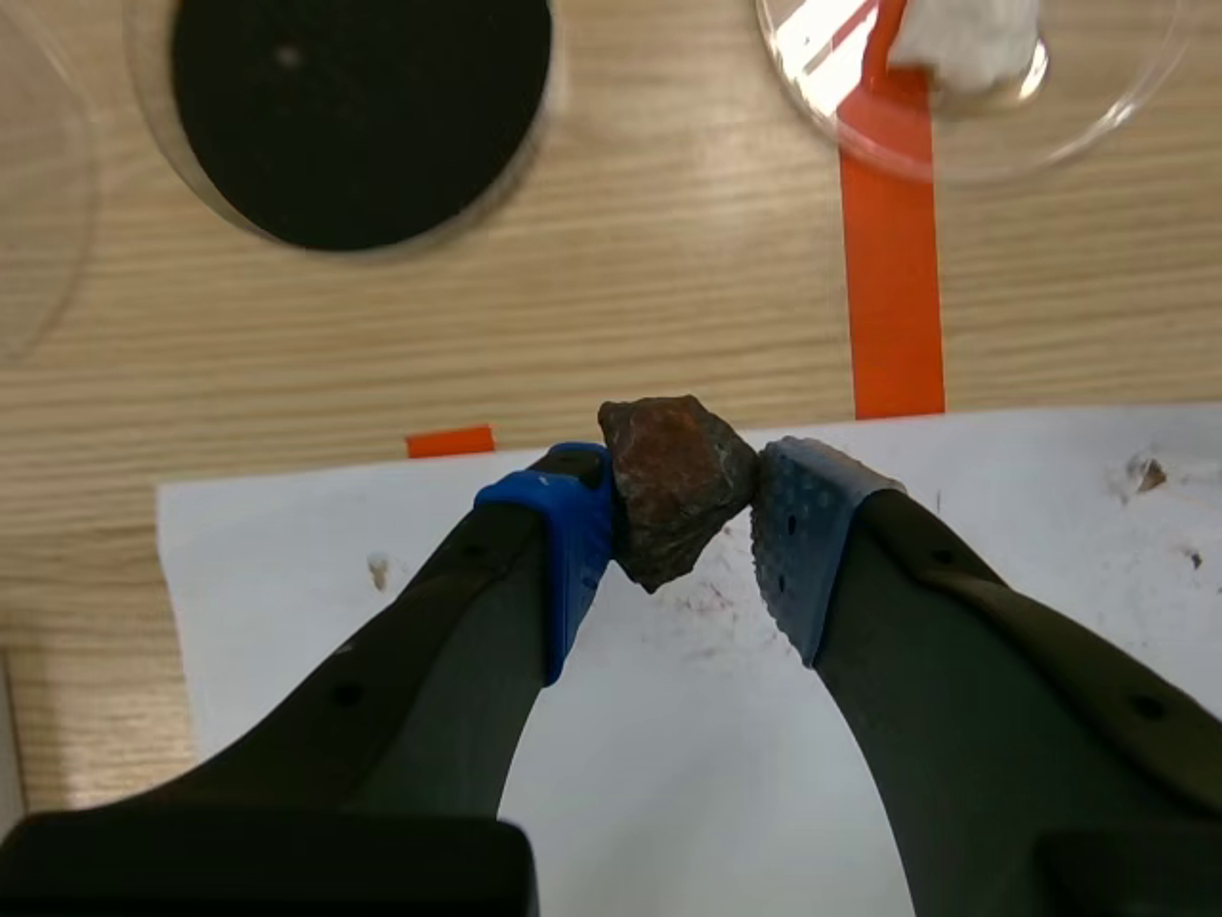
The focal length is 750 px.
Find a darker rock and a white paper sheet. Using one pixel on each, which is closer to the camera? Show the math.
Darker rock: at (684, 469), depth ≈ 12.7 cm
White paper sheet: at (690, 778), depth ≈ 18.0 cm
Compare the depths: 12.7 < 18.0
Answer: darker rock
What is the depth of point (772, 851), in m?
0.18
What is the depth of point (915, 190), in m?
0.17
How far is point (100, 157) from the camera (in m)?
0.17
